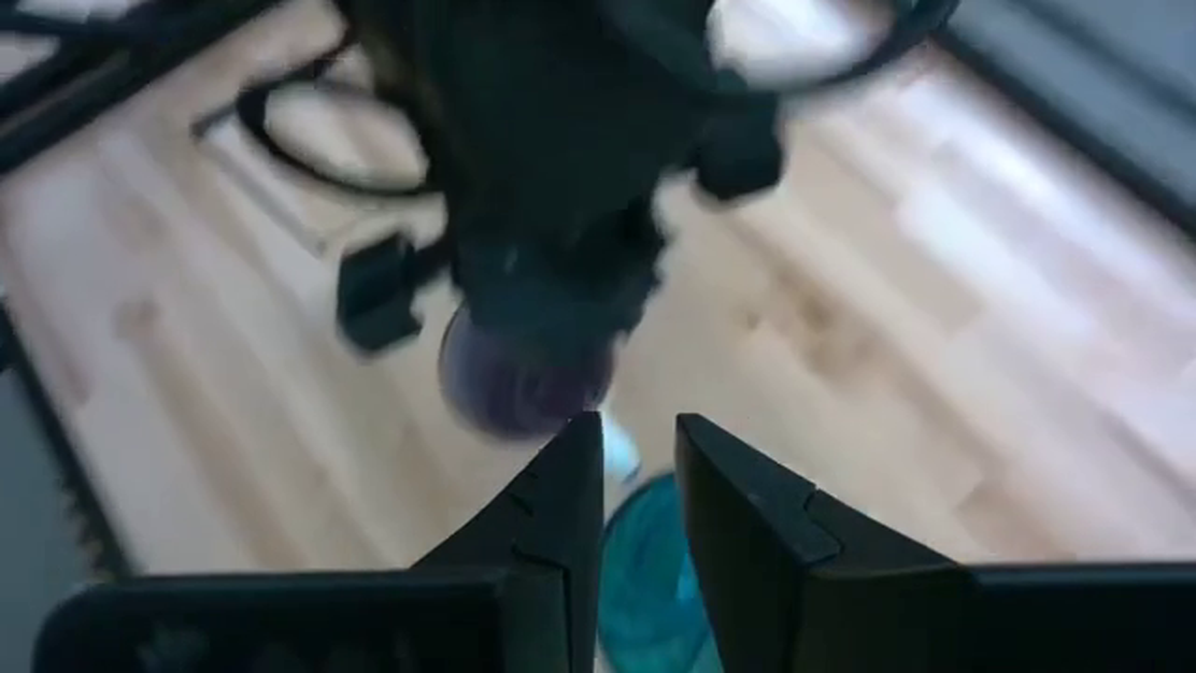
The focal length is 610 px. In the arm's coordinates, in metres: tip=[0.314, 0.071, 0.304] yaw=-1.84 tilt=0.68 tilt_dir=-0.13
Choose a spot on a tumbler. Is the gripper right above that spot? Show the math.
Tumbler: at (654, 563)
Where the gripper would land: (665, 508)
Error right in the picture ≈ -0.006 m
Error up in the picture ≈ -0.033 m
Picture right, in the arm's axes = (cos(yaw), sin(yaw)) = (cos(-1.84), sin(-1.84)) = (-0.266, -0.964)
Picture up, in the arm's axes = (-sin(yaw), cos(yaw)) = (0.964, -0.266)
Move = error right * picture right + error up * picture up = -0.006 * (-0.266, -0.964) + (-0.033) * (0.964, -0.266) = (-0.030, 0.015) m
Target = tip + move = (0.314, 0.071) + (-0.030, 0.015) = (0.284, 0.086) m
Length of the move = sqrt((-0.030)^2 + 0.015^2) = 0.034 m
Lined up (within 0.02 m)? 0.034 >= 0.02, so no
